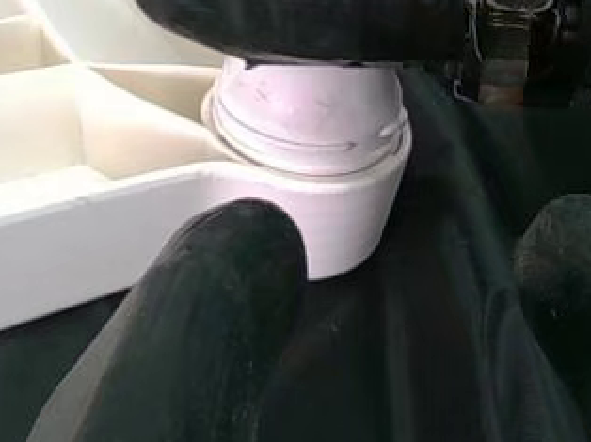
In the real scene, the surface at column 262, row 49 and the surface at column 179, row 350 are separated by eighty-four millimetres, point to point.
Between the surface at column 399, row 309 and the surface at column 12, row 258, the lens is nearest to the surface at column 12, row 258.
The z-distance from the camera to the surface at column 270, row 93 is one hundred sixty-six millimetres.
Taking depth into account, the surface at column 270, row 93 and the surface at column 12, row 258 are sixty-three millimetres apart.
